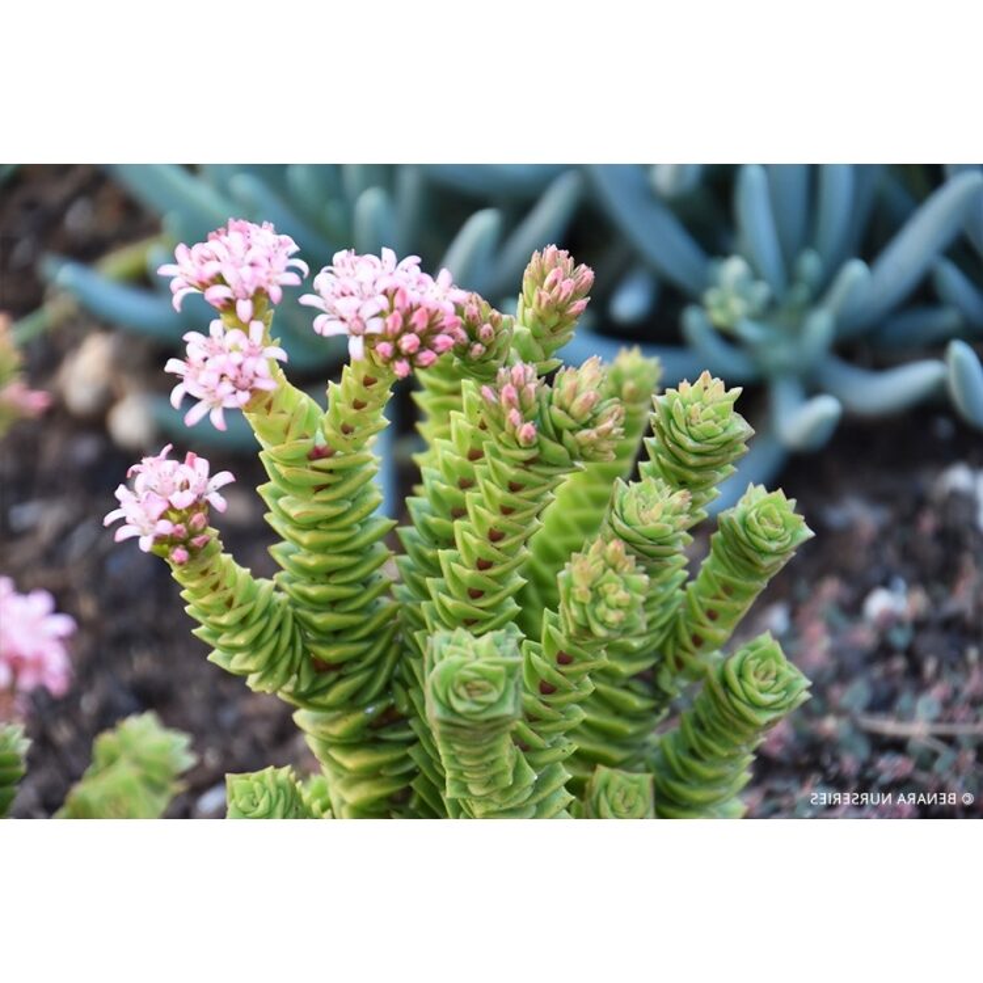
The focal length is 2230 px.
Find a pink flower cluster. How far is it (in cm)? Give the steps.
Pixel: (388, 308)
Opposite edges: (315, 283), (465, 336)
Size in the image = sqrt((465 - 315)^2 + (336 - 283)^2) = 159 px
True size ≈ 3.1 cm
Distance = focal length * true size / size in the image = 2230 * 3.1 / 159 = 43.5 cm
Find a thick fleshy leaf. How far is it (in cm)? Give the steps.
Pixel: (650, 226)
Opposite edges: (599, 164), (703, 290)
Size in the image = sqrt((703 - 599)^2 + (290 - 164)^2) = 163 px
True size ≈ 4.5 cm
Distance = focal length * true size / size in the image = 2230 * 4.5 / 163 = 61.6 cm
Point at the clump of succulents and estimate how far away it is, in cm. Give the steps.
Pixel: (473, 552)
Opposite edges: (164, 269), (751, 756)
Size in the image = sqrt((751 - 164)^2 + (756 - 269)^2) = 763 px
True size ≈ 15.5 cm
Distance = focal length * true size / size in the image = 2230 * 15.5 / 763 = 45.3 cm
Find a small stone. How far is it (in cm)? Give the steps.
Pixel: (88, 376)
Opposite edges: (79, 416), (98, 332)
Size in the image = sqrt((98 - 79)^2 + (416 - 332)^2) = 86 px
True size ≈ 2.6 cm
Distance = focal length * true size / size in the image = 2230 * 2.6 / 86 = 67.4 cm
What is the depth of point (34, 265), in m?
0.662
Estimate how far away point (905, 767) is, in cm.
53.7
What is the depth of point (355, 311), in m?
0.426
